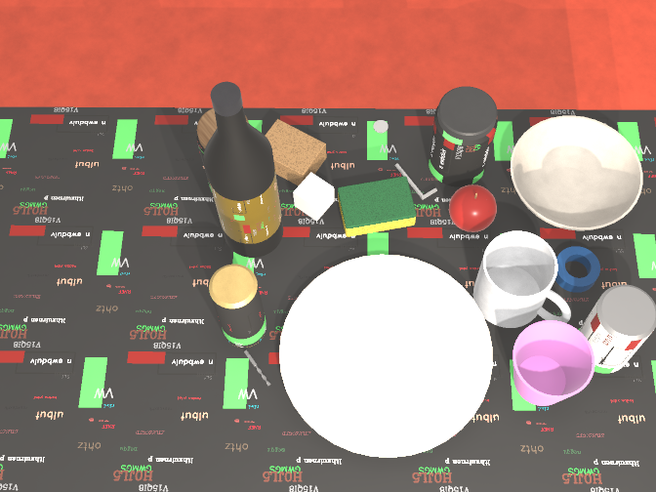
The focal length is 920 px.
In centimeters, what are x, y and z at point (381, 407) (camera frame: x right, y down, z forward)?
(6.2, 18.9, 107.9)

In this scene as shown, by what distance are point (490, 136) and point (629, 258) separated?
24.0 centimetres

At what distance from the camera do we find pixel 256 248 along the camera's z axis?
1.148 metres

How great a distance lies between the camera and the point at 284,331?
1.112 metres

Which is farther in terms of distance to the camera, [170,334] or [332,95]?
[332,95]

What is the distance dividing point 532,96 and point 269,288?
109.5 cm

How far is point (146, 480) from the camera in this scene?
1052mm

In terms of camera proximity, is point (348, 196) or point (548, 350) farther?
point (348, 196)

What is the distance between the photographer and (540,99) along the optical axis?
2030mm

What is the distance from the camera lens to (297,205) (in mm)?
1194

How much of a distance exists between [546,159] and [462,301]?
0.237 m

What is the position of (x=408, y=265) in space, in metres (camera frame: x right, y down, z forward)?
(0.100, 0.024, 1.148)

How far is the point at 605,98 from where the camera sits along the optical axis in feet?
6.653

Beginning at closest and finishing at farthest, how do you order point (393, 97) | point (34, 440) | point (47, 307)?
point (34, 440)
point (47, 307)
point (393, 97)

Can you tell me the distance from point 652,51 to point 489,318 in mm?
1223

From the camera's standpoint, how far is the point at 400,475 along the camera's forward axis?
41.27 inches

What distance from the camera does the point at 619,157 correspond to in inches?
46.73

